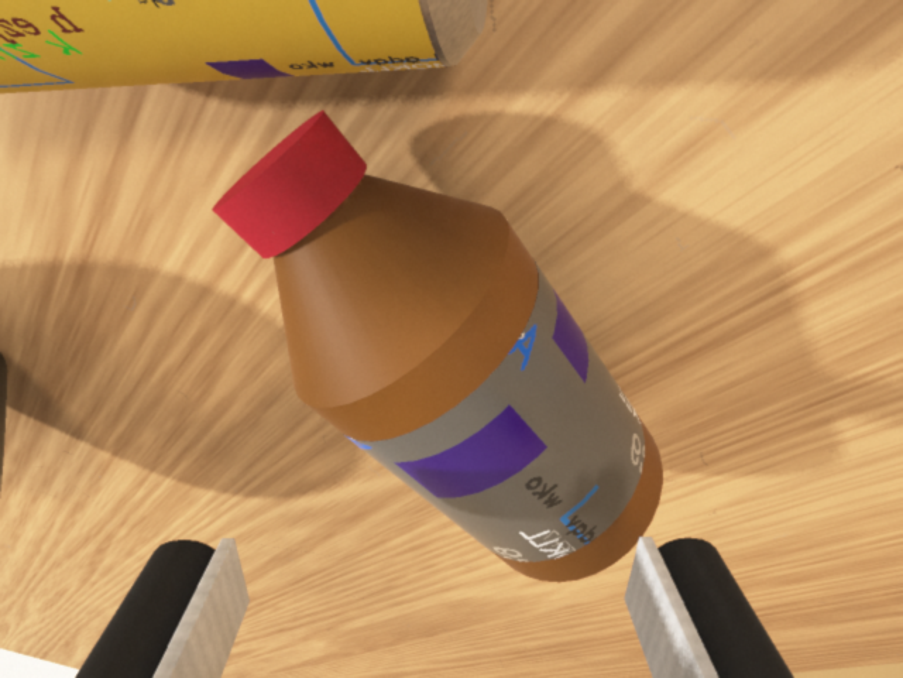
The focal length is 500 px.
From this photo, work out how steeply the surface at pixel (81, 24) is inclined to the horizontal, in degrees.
37
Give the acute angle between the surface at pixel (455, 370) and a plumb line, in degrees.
58
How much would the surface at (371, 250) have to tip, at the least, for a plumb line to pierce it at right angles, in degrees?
54
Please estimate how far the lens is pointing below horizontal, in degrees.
46
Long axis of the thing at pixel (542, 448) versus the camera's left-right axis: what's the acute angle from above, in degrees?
55
